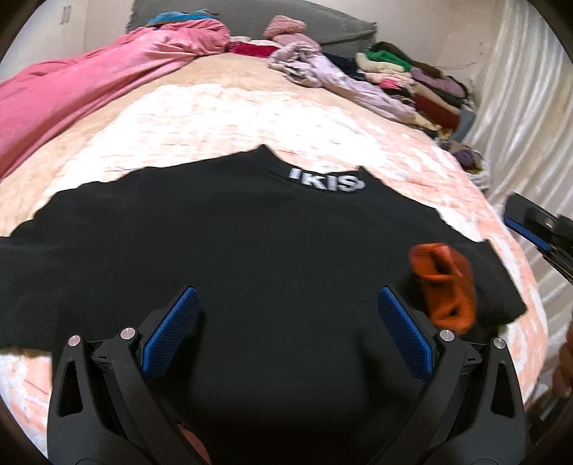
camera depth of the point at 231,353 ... 4.2 inches
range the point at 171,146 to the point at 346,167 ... 9.5 inches
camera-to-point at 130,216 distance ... 5.5 inches
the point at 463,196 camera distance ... 15.7 inches
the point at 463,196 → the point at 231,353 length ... 22.1 inches
